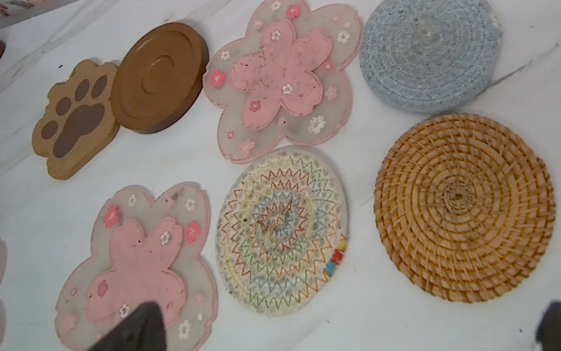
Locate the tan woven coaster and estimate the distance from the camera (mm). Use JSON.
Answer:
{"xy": [465, 206], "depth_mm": 223}

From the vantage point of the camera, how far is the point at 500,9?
0.239m

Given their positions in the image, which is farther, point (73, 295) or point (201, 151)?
point (73, 295)

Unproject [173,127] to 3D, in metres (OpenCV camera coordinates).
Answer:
(-0.095, -0.044, 0.372)

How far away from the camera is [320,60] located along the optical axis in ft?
1.001

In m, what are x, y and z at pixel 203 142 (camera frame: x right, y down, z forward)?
(-0.064, -0.030, 0.349)

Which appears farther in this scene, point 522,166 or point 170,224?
point 170,224

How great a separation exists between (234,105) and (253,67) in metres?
0.036

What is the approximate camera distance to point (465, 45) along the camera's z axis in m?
0.241

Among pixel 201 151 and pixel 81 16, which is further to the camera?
pixel 81 16

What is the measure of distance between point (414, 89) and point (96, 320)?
0.986 ft

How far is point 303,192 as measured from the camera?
0.282 m

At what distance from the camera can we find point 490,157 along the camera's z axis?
0.220 metres

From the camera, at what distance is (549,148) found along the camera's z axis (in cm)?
20.8

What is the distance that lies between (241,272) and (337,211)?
0.267ft

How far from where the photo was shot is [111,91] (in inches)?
16.40

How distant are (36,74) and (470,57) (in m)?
0.508

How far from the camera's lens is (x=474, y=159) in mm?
225
